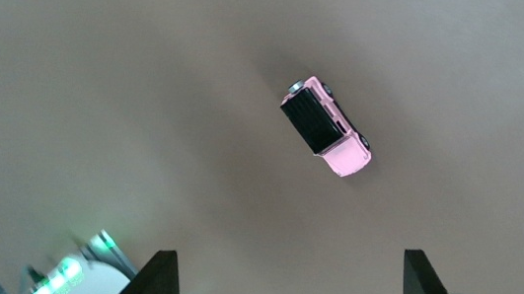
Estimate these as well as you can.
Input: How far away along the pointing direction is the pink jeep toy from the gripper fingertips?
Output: 27.1 cm
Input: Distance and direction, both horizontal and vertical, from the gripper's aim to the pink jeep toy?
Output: 0.2 cm to the right, then 4.6 cm up
